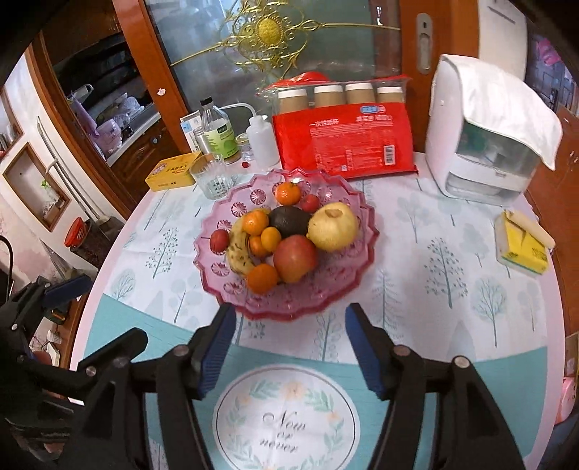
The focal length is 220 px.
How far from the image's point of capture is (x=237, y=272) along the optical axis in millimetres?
323

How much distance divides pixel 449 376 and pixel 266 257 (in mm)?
327

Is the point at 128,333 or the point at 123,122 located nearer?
the point at 128,333

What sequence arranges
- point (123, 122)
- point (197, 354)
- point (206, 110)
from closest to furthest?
point (197, 354), point (206, 110), point (123, 122)

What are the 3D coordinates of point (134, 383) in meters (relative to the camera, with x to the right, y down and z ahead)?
(-0.062, 0.054, 0.060)

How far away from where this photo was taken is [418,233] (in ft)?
1.139

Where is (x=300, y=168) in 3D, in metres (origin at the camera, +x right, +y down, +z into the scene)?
(0.018, -0.146, 0.381)

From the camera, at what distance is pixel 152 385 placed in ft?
0.208

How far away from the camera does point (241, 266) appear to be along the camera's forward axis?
32.1cm

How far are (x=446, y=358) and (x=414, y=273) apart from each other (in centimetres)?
14.6

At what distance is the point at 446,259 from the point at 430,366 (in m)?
0.320

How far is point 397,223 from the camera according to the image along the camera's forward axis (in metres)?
0.366

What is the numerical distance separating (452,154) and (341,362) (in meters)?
0.392

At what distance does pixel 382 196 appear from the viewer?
1.334ft

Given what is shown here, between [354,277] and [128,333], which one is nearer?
[128,333]

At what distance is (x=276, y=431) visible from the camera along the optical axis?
8.70 inches

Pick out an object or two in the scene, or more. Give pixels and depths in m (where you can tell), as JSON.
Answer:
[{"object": "red apple", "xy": [295, 259], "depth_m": 0.294}, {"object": "yellow pear", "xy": [333, 225], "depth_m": 0.276}, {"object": "pink glass bowl", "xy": [347, 282]}, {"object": "spotted banana", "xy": [238, 249], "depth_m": 0.332}, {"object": "dark avocado", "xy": [289, 220], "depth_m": 0.347}]

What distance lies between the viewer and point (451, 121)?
25.9cm
